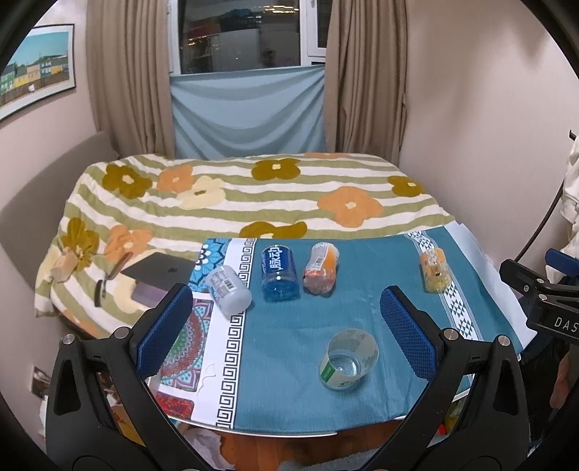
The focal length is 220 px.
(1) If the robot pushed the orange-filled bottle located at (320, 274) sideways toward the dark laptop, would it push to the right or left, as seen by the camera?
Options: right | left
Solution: left
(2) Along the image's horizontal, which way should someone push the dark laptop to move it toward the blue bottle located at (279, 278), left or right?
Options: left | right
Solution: right
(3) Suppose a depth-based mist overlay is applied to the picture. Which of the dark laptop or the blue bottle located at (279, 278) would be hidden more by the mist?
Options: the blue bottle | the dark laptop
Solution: the dark laptop
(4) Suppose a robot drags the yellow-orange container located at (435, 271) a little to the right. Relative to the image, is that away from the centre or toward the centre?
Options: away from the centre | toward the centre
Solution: away from the centre
